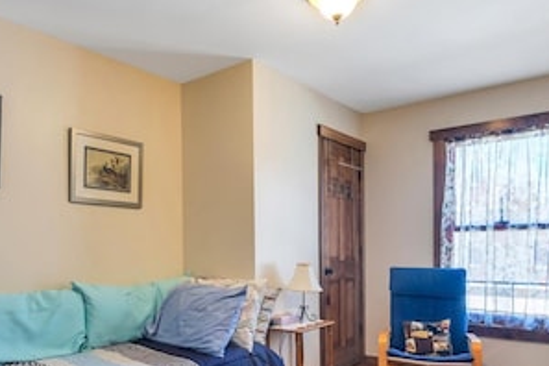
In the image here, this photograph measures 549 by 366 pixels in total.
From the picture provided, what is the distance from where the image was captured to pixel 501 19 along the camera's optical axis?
121 inches

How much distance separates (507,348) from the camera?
3965 millimetres

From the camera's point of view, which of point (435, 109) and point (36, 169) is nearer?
point (36, 169)

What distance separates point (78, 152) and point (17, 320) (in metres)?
1.16

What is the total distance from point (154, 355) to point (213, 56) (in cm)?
206

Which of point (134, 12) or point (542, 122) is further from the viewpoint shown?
point (542, 122)

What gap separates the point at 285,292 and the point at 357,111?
2.13 meters

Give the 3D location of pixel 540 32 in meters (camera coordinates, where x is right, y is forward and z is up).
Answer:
(1.61, 3.27, 0.89)

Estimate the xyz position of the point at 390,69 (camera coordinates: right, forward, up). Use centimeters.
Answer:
(83, 378, 81)

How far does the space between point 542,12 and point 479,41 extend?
1.30 ft

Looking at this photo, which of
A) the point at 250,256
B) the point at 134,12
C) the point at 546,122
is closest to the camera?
the point at 134,12

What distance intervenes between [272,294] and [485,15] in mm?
2072

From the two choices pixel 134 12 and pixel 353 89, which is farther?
pixel 353 89

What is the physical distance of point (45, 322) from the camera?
2.41 metres

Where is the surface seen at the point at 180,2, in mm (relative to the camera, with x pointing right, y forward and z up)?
(-534, 2647, 957)

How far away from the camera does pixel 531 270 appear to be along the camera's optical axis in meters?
3.94

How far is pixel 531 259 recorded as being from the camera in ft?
12.9

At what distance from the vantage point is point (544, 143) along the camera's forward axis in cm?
403

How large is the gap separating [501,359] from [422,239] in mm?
1174

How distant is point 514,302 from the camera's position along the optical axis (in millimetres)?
3974

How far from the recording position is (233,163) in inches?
137

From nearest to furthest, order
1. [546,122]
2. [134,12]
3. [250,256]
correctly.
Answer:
1. [134,12]
2. [250,256]
3. [546,122]

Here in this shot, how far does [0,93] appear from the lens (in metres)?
2.63
